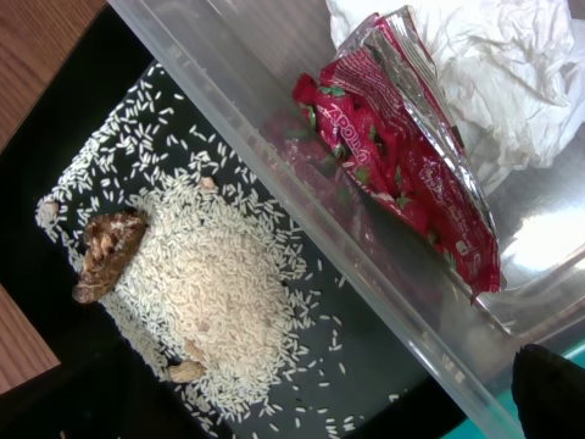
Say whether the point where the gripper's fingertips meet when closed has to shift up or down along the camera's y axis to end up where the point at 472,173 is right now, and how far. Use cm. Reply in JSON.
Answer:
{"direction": "up", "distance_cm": 5.3}

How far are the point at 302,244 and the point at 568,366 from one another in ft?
0.538

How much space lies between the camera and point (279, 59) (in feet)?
0.727

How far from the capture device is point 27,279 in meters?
0.262

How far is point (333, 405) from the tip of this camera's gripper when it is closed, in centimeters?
16.0

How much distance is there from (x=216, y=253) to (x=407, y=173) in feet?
0.434

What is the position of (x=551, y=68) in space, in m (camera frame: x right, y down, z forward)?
(0.107, -0.062, 0.154)

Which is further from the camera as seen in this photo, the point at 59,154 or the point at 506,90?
the point at 59,154

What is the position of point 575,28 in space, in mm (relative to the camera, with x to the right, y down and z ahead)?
(117, -79, 152)

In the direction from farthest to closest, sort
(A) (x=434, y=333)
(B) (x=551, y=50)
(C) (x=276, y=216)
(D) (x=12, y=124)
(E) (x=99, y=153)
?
(D) (x=12, y=124), (E) (x=99, y=153), (C) (x=276, y=216), (B) (x=551, y=50), (A) (x=434, y=333)

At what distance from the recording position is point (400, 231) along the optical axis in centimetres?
18.4

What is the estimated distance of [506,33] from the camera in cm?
15.4

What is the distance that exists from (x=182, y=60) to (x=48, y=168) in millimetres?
194

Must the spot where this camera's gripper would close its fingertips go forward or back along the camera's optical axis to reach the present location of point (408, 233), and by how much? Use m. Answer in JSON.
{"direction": "forward", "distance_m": 0.088}

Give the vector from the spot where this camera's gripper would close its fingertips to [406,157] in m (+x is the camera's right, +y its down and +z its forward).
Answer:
(0.041, -0.060, 0.069)

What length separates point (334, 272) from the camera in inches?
8.87

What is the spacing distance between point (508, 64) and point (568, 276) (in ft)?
0.349

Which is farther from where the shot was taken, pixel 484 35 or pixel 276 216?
pixel 276 216

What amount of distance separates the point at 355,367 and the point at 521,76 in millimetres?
172

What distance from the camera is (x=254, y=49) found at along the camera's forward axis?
226mm

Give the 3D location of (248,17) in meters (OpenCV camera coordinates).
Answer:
(-0.025, -0.114, 0.226)

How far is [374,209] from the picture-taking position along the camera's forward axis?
18.7 cm

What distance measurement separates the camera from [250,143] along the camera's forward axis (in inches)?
5.00

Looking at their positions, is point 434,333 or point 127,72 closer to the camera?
point 434,333

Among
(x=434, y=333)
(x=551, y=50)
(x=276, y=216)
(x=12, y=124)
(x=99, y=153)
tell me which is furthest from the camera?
(x=12, y=124)

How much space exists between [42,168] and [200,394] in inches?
7.13

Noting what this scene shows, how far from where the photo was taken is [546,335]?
0.184 m
